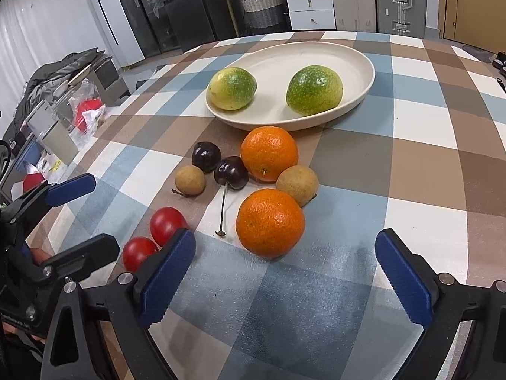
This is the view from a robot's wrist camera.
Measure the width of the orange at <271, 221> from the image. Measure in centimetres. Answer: 3.9 centimetres
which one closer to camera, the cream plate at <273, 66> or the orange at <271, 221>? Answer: The orange
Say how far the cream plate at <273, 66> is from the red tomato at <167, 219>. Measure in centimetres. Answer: 26.4 centimetres
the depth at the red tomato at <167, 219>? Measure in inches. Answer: 5.1 inches
